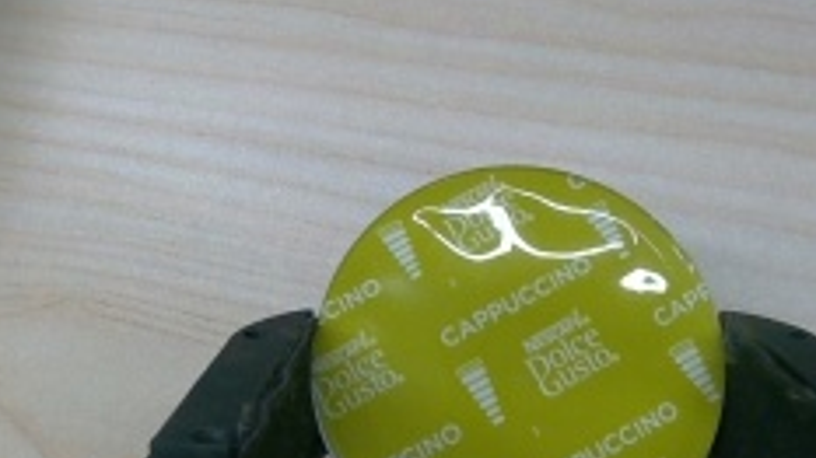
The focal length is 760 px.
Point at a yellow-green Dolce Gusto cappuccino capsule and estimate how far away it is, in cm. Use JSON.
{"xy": [516, 344], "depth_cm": 8.3}
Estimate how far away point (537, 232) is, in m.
0.08
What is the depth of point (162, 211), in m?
0.15
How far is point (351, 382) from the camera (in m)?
0.09
